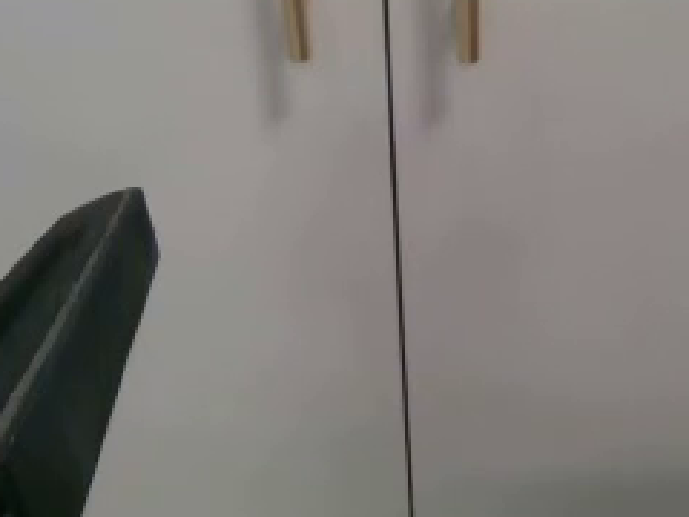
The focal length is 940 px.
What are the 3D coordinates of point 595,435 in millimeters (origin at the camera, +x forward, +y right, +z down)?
(580, 158, 111)

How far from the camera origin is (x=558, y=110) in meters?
0.448

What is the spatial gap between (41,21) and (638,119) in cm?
28.3

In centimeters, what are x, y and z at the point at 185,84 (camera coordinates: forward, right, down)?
(45.4, -7.5, -8.3)

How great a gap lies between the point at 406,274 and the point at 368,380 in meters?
0.082

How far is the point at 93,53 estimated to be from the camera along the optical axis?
1.469 ft

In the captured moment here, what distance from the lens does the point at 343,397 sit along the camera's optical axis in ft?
1.883

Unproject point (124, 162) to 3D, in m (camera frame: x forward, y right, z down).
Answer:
(0.482, -0.109, -0.048)

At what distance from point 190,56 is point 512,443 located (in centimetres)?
31.2

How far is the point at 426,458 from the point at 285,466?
0.091 meters

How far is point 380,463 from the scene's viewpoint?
23.96 inches

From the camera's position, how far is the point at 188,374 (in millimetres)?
568

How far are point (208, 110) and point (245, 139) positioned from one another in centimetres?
2.3

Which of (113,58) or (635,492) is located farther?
(635,492)

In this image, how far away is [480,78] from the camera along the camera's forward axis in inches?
17.40

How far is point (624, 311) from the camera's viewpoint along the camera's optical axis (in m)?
0.519

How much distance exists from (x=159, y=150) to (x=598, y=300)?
0.814 feet

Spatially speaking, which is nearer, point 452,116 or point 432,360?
point 452,116

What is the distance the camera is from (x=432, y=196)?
48.2 centimetres

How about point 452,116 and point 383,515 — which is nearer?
point 452,116

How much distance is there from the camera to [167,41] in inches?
17.37
